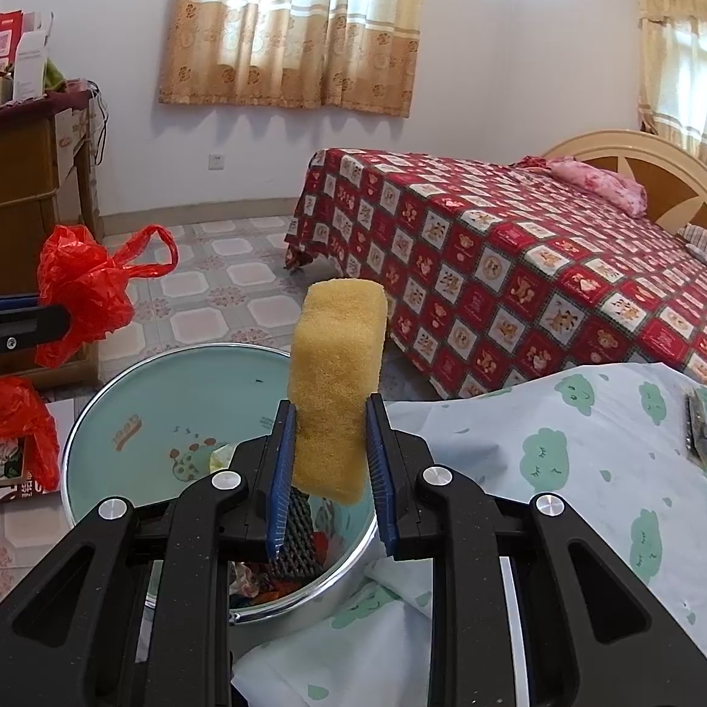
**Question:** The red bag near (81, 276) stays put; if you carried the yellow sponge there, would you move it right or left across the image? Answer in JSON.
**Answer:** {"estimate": "left"}

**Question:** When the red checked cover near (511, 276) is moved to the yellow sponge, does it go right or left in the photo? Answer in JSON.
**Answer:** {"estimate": "left"}

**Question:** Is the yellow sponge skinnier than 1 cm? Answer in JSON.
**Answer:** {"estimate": false}

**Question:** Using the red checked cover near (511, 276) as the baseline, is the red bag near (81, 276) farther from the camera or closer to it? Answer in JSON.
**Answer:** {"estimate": "closer"}

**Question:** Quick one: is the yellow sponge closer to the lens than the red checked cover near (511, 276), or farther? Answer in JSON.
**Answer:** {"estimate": "closer"}

